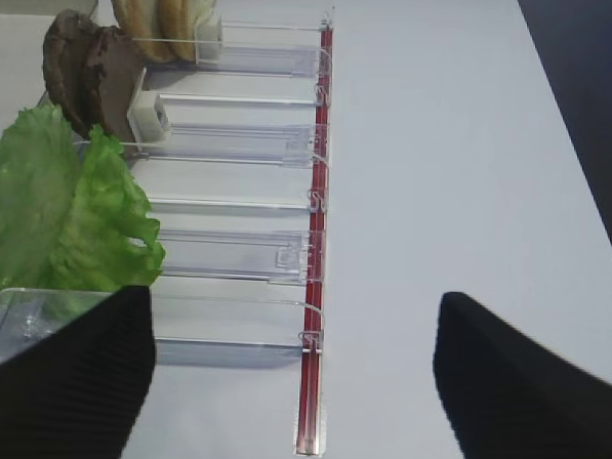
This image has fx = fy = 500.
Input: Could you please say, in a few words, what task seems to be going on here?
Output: Handling sandwich ingredients
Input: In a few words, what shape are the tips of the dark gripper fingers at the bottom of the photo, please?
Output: Rounded
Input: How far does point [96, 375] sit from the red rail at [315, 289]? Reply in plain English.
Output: The direct distance between the red rail at [315, 289] and point [96, 375] works out to 0.228 m.
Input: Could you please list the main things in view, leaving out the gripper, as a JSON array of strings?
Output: ["green lettuce leaves", "brown patty-like pieces", "bread-like slices", "clear plastic rack", "red strip", "white surface"]
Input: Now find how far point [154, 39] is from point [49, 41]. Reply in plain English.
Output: The straight-line distance between point [49, 41] and point [154, 39] is 0.105 m.
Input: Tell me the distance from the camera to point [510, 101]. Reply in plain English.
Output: From the look of it, point [510, 101] is 0.423 m from the camera.
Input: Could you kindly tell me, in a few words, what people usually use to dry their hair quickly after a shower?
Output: A hair dryer
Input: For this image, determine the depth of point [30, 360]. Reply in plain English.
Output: Point [30, 360] has a depth from the camera of 0.082 m.
